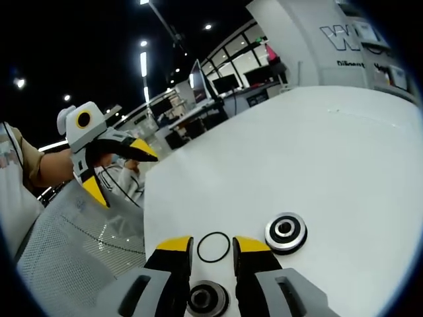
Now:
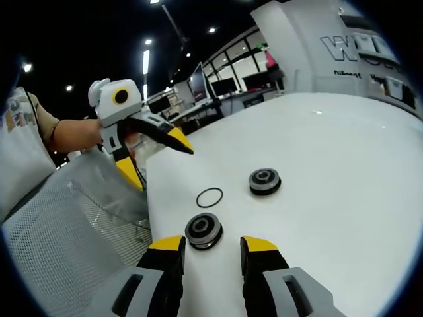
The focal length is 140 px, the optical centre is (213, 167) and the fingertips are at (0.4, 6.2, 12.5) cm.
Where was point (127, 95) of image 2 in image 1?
[89, 117]
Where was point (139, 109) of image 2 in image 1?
[105, 129]
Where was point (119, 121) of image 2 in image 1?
[87, 145]
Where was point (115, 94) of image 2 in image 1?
[78, 119]
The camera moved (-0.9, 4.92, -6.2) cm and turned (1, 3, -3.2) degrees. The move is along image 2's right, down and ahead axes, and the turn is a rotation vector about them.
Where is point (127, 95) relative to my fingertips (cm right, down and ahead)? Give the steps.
Same point in image 1: (89, 117)
Lens distortion: too large to triangulate
Depth by eye ≈ 16.5 cm
Right of the camera ≈ -13.2 cm
Down from the camera ≈ -11.2 cm
From the fingertips = (right, down, depth) − fingertips = (-13.2, -11.2, 16.5) − (0.4, 6.2, 12.5) = (-13.6, -17.4, 4.0) cm
Between the fingers? no
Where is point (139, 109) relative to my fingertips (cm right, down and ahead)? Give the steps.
Same point in image 1: (105, 129)
Lens distortion: too large to triangulate
Depth by eye ≈ 20.2 cm
Right of the camera ≈ -12.6 cm
Down from the camera ≈ -10.0 cm
From the fingertips = (right, down, depth) − fingertips = (-12.6, -10.0, 20.2) − (0.4, 6.2, 12.5) = (-13.0, -16.2, 7.7) cm
Between the fingers? no
